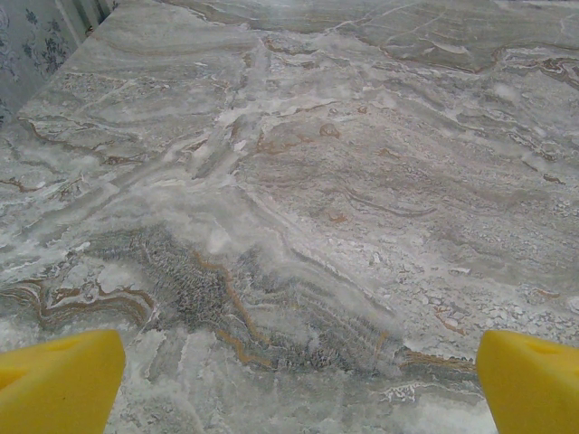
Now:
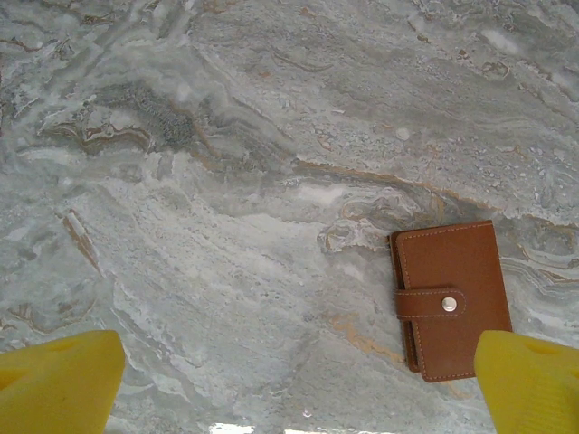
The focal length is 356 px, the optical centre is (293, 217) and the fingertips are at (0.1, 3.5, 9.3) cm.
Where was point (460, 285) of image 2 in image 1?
out of view
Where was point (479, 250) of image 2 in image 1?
out of view
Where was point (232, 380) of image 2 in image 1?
out of view
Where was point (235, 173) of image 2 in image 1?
[294, 372]
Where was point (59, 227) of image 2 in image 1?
out of view
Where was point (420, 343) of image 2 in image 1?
out of view
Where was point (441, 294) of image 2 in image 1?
out of view
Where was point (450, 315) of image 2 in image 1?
out of view
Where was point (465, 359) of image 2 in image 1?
out of view
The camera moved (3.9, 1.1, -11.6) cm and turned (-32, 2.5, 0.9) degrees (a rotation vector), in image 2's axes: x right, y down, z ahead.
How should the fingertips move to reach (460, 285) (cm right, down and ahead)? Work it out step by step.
Same point in image 1: out of view, so can't triangulate
Depth by eye ≈ 24.7 cm
Right of the camera = (x - centre x) · depth / focal length = (460 - 293) · 24.7 / 356 = 11.6 cm
Down from the camera = (y - centre y) · depth / focal length = (285 - 217) · 24.7 / 356 = 4.7 cm
From the fingertips = (right, down, depth) - fingertips = (11.6, 4.7, 24.7) - (0.1, 3.5, 9.3) = (11.5, 1.2, 15.4) cm
Between the fingers? no
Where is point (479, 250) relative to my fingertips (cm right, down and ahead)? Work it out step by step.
Same point in image 1: out of view, so can't triangulate
Depth by eye ≈ 24.9 cm
Right of the camera = (x - centre x) · depth / focal length = (479 - 293) · 24.9 / 356 = 13.0 cm
Down from the camera = (y - centre y) · depth / focal length = (250 - 217) · 24.9 / 356 = 2.3 cm
From the fingertips = (right, down, depth) - fingertips = (13.0, 2.3, 24.9) - (0.1, 3.5, 9.3) = (12.9, -1.2, 15.6) cm
Between the fingers? no
